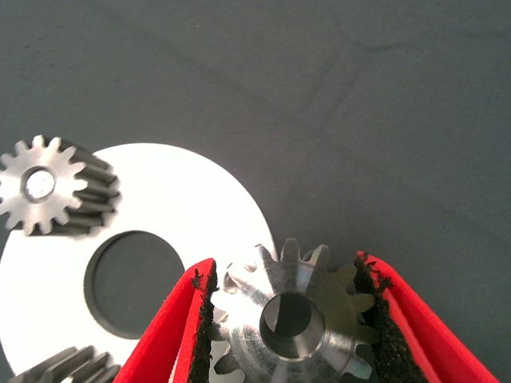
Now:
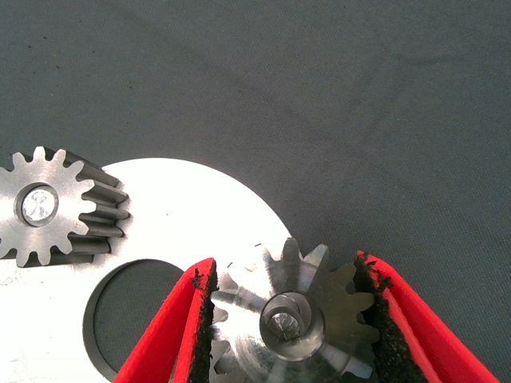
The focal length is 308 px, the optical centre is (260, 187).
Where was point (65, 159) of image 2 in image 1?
[60, 146]
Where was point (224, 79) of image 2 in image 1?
[199, 71]
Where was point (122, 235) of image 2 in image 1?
[113, 210]
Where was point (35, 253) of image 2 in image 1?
[38, 224]
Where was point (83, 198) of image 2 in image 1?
[76, 178]
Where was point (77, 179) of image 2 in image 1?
[71, 162]
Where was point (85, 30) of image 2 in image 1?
[75, 30]
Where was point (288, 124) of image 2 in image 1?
[257, 109]
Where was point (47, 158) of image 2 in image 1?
[45, 145]
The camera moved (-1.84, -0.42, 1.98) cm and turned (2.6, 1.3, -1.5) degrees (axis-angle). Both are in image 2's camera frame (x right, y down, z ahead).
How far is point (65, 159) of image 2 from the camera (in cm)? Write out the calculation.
Match in image 1: (60, 146)
Lens distortion: small
Without the rotation = (60, 146) rotated by (-2.6, -1.3, 1.5) degrees = (52, 154)
Parallax in x = 52 - 65 = -13 px
Pixels from centre = 52 - 260 = -208 px
Depth = (focal length × move right - pixels from centre × move ahead) / parallax = (308 × (-1.84) - (-208) × 1.98) / (-13) = (-566.72 - (-411.84)) / (-13) = -154.88 / (-13) = 11.9 cm
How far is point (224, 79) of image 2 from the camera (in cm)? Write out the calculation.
Match in image 1: (199, 71)
Lens distortion: small
Without the rotation = (199, 71) rotated by (-2.6, -1.3, 1.5) degrees = (196, 85)
Parallax in x = 196 - 224 = -28 px
Pixels from centre = 196 - 260 = -64 px
Depth = (focal length × move right - pixels from centre × move ahead) / parallax = (308 × (-1.84) - (-64) × 1.98) / (-28) = (-566.72 - (-126.72)) / (-28) = -440 / (-28) = 15.7 cm
